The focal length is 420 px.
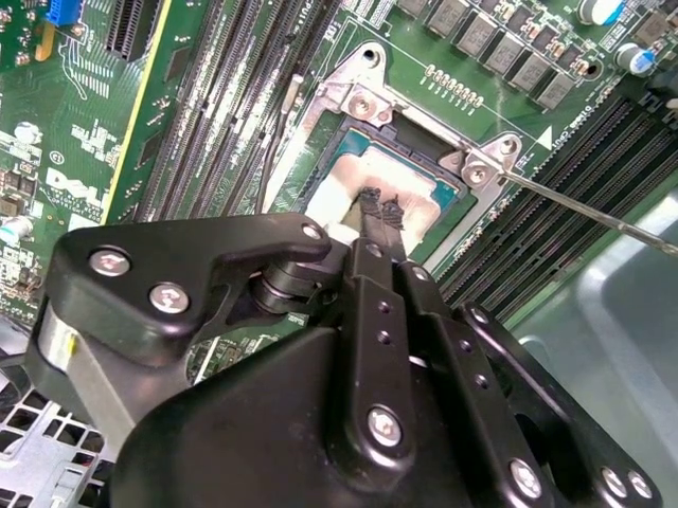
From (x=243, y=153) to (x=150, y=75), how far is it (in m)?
0.04

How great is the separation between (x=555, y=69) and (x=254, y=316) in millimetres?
115

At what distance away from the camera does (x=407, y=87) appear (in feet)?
0.44

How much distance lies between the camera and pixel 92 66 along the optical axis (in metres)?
0.14

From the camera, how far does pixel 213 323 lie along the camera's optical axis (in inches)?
3.81

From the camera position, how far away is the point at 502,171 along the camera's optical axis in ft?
0.47

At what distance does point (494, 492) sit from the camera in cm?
6.2

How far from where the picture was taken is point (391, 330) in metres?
0.09

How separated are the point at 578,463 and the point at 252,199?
127 mm

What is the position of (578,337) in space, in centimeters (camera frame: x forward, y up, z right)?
(16.4, -3.3, 9.5)

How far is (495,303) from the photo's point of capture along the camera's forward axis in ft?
0.60

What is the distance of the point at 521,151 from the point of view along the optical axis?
0.15 m

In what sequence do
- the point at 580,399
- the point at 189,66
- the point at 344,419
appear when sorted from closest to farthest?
the point at 344,419 < the point at 189,66 < the point at 580,399

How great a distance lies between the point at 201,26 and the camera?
125 millimetres

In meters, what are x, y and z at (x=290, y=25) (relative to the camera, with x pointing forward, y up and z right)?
(0.125, 0.068, -0.014)

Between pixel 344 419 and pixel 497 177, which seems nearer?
pixel 344 419

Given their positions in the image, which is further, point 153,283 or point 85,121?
point 85,121

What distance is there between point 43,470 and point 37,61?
0.675 ft

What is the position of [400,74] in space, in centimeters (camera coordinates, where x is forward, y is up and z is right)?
(13.3, 5.6, 2.0)

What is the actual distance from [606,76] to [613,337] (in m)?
0.09

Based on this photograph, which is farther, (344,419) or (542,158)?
(542,158)

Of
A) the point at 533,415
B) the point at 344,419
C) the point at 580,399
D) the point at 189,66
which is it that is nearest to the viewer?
the point at 344,419

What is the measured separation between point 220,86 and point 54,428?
0.22m
